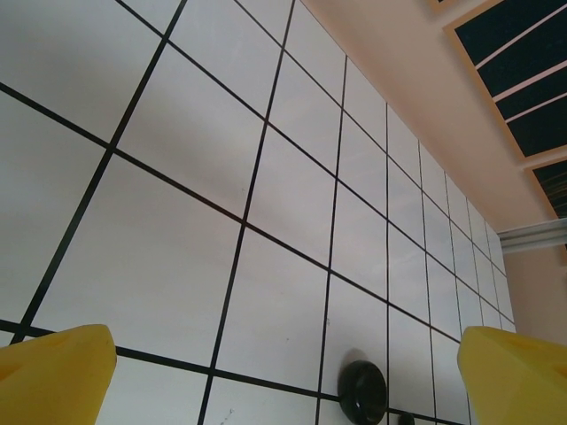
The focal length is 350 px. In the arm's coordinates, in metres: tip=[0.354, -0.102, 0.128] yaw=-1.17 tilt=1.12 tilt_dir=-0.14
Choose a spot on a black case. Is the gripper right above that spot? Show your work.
Black case: pixel (363, 391)
Going straight down, the gripper lands at: (108, 353)
Gap right in the image: about 0.190 m
Gap up in the image: about -0.023 m
Image right, in the arm's axes = (cos(yaw), sin(yaw)) = (cos(-1.17), sin(-1.17)) = (0.390, -0.921)
Image up, in the arm's axes = (-sin(yaw), cos(yaw)) = (0.921, 0.390)
Move = gap right * image right + gap up * image up = 0.190 * (0.390, -0.921) + (-0.023) * (0.921, 0.390) = (0.053, -0.184) m
New position = tip + move = (0.354, -0.102) + (0.053, -0.184) = (0.407, -0.286) m
Length of the move = sqrt(0.053^2 + (-0.184)^2) = 0.191 m
Lined up (within 0.02 m)? 0.191 >= 0.02, so no
